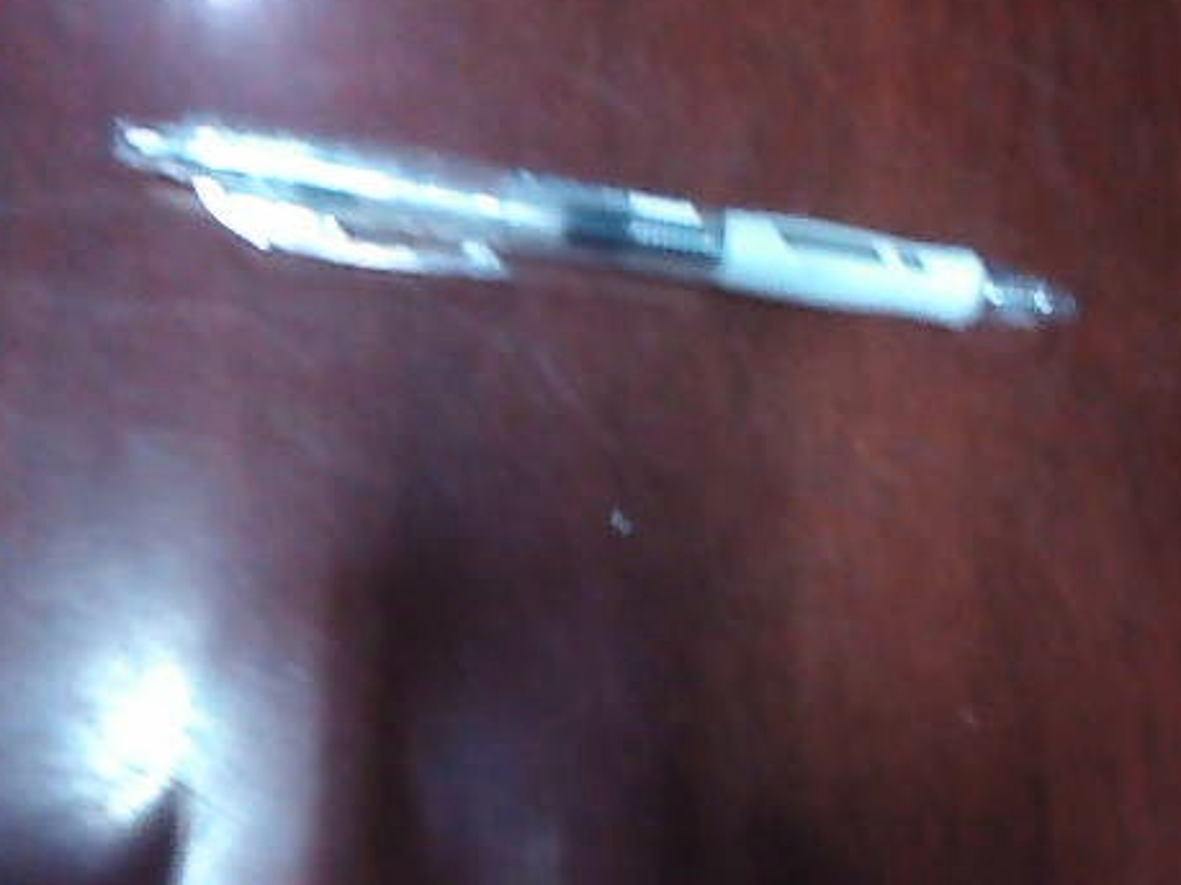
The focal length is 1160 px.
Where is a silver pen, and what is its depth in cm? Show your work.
Location: (392, 209)
Opposite edges: (136, 169), (1066, 317)
Span in pixels = √((1066 - 136)² + (317 - 169)²) = 942 px
Real span ≈ 14.5 cm
Depth = focal length · real span / span in pixels = 1160 · 14.5 / 942 = 17.9 cm
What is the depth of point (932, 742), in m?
0.18
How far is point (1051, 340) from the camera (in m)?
0.19
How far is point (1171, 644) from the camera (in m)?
0.18
